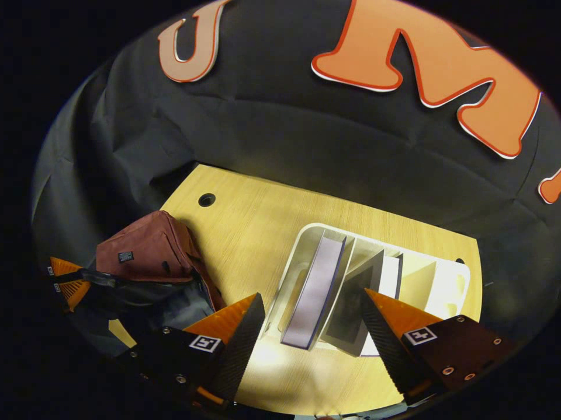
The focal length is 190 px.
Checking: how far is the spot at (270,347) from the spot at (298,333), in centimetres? It's about 22.9 cm.
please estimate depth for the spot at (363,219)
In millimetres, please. 496 mm from the camera.
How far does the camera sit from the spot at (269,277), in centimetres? It's about 39.8 cm away.
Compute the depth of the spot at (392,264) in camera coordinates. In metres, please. About 0.192 m from the camera.
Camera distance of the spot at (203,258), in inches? 16.6 in.
